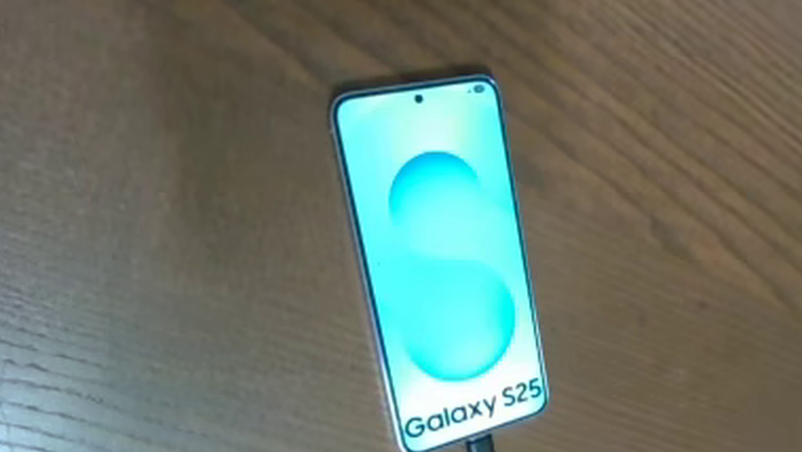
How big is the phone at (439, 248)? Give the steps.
True span ≈ 14.3 cm
Edge pixels: (412, 86), (471, 436)
Apparent span = √((471 − 412)² + (436 − 86)²) = 355 px
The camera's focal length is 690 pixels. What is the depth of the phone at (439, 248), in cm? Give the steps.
Depth = focal length × true span / apparent span = 690 × 14.3 / 355 = 27.8 cm
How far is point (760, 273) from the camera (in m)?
0.36
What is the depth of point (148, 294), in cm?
23.9
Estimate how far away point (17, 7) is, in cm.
21.3
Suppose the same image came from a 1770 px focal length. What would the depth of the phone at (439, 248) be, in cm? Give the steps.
Depth = focal length × true span / apparent span = 1770 × 14.3 / 355 = 71.3 cm
